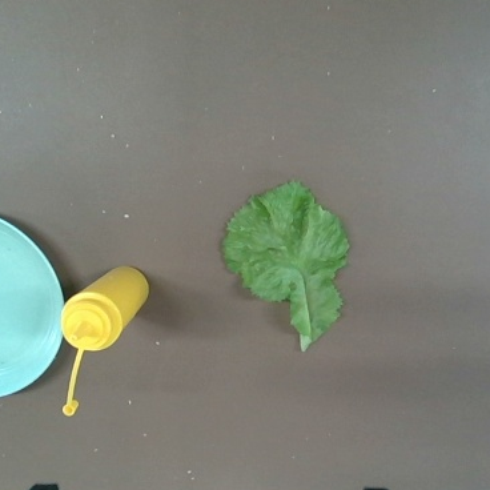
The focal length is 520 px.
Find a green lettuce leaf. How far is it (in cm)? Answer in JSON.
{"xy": [286, 244], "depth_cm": 51.7}
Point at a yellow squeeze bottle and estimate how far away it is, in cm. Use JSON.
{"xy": [93, 317], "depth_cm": 38.5}
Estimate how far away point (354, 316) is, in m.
0.547
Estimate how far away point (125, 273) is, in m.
0.496
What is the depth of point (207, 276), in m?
0.534
